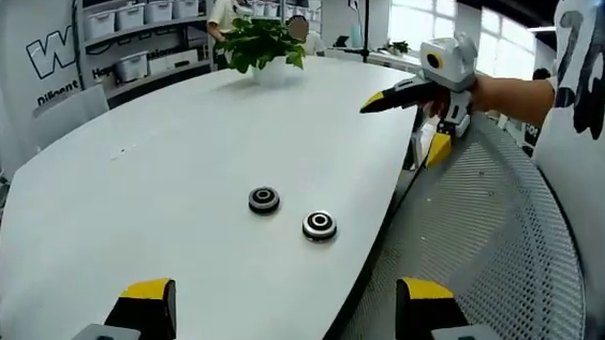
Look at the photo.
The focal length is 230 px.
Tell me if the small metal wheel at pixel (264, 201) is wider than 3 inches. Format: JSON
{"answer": false}
